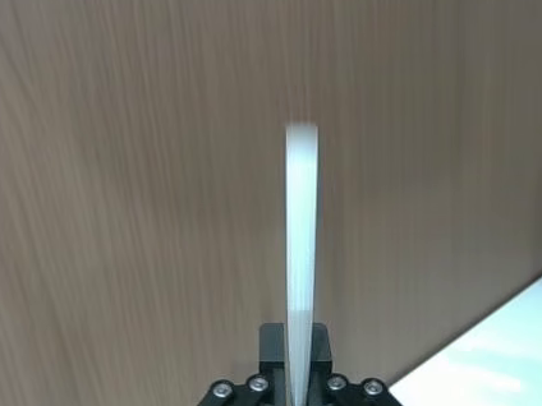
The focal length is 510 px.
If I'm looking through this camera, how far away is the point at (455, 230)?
around 0.513 m
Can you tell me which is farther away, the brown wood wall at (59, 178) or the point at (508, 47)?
the point at (508, 47)
